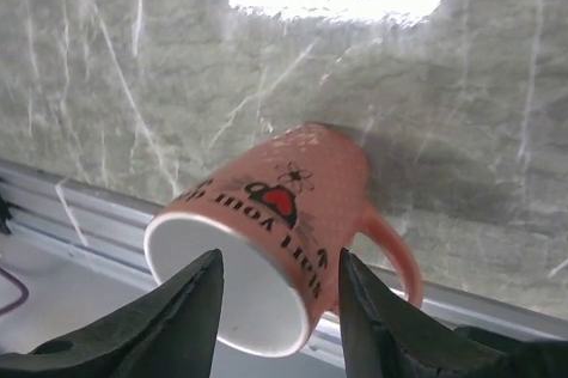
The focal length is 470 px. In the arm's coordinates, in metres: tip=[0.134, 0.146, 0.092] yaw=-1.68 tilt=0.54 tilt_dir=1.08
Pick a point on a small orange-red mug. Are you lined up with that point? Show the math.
Small orange-red mug: at (287, 203)
Spot straight below the gripper: (283, 255)
Offset right in the image ≈ -0.006 m
Offset up in the image ≈ 0.008 m
Image right, in the arm's axes = (cos(yaw), sin(yaw)) = (cos(-1.68), sin(-1.68)) = (-0.109, -0.994)
Image up, in the arm's axes = (-sin(yaw), cos(yaw)) = (0.994, -0.109)
Move = offset right × image right + offset up × image up = -0.006 × (-0.109, -0.994) + 0.008 × (0.994, -0.109) = (0.009, 0.005) m
Target = tip + move = (0.134, 0.146) + (0.009, 0.005) = (0.143, 0.151) m
Length of the move = √(0.009² + 0.005²) = 0.010 m
Lined up (within 0.02 m)? 0.010 < 0.02, so yes
